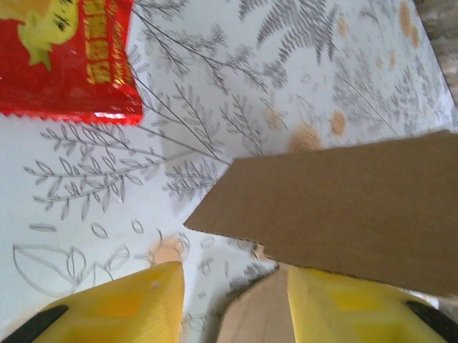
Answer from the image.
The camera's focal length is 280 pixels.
Would packing the red packet at x=66, y=71 away shrink the tally of items left of the gripper in the camera's view? Return JSON. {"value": "yes"}
In standard image coordinates, is the x value of the paper box at x=368, y=212 greater than half the image width? Return JSON. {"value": "yes"}
If the gripper was sweeping rightward in the camera view to line up with the red packet at x=66, y=71 and stopped now, which describes its error, overshot or stopped short? Return JSON. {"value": "overshot"}
Drag the paper box at x=368, y=212 horizontally toward the nearest side edge of the frame. Which of its sides is at the front, right or left? Return JSON. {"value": "right"}
